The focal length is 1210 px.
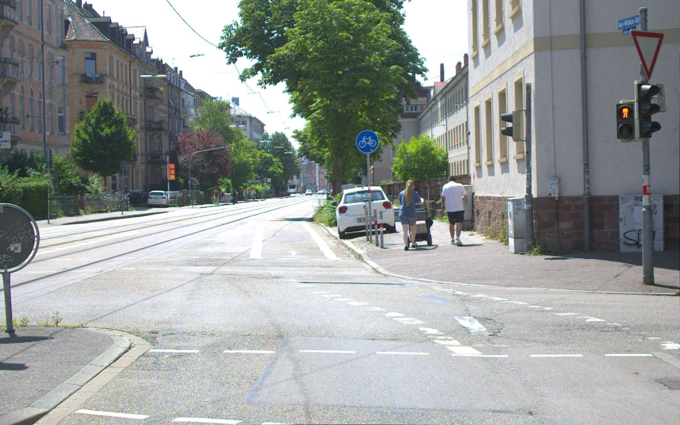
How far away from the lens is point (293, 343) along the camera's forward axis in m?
11.8

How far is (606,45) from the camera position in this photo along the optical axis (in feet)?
74.8

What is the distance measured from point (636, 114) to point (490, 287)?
354 cm

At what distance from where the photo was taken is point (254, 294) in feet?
56.5

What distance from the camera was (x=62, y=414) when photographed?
829 cm

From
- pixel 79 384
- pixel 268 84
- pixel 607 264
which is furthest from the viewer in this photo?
pixel 268 84

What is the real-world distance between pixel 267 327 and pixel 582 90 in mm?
11940

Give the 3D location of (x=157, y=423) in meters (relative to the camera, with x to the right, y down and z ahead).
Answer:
(-1.18, 1.41, 7.99)

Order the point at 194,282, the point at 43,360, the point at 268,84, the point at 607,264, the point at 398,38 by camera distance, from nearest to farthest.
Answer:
the point at 43,360 → the point at 194,282 → the point at 607,264 → the point at 398,38 → the point at 268,84

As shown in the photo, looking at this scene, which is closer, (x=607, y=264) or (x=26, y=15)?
(x=607, y=264)

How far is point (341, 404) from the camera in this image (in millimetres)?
8697

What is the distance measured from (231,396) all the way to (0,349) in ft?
10.1

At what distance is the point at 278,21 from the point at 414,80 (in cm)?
768

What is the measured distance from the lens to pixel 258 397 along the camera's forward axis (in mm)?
8966

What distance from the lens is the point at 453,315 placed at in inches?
561

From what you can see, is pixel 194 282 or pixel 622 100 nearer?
pixel 194 282

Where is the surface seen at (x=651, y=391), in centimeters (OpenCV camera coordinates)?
(239, 139, 925)

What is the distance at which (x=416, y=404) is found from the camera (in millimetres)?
8742

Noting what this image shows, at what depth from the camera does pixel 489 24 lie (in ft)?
106

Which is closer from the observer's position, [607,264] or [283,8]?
[607,264]

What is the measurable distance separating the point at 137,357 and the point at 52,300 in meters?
5.84

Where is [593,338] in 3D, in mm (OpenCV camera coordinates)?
(2625, 1322, 12446)

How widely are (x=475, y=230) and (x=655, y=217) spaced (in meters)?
12.3
